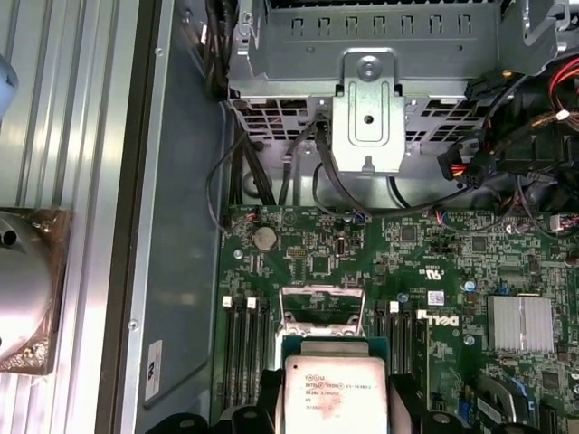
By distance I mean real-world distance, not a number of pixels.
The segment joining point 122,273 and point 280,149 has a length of 208 millimeters.
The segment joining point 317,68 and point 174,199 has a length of 132 millimeters.
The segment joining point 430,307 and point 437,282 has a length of 22 millimeters.
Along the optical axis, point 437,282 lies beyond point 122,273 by 130 millimeters.
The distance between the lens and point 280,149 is 341 millimeters.
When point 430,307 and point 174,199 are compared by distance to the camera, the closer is point 174,199.
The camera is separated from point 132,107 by 179 millimeters.
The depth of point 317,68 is 245 millimeters.
